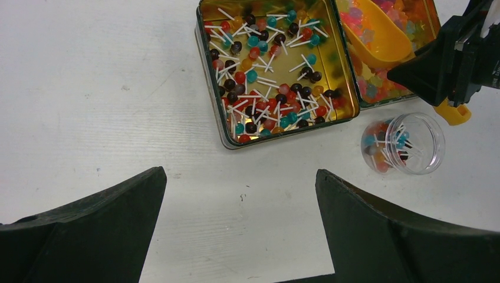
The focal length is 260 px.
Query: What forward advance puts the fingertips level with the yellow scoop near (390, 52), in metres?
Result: 0.225 metres.
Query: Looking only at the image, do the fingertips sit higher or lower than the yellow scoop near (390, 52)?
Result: The fingertips are lower in the image.
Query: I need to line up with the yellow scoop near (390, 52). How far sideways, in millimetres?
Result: 189 millimetres right, approximately.
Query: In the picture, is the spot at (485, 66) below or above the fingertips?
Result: In the picture, the spot at (485, 66) is above the fingertips.
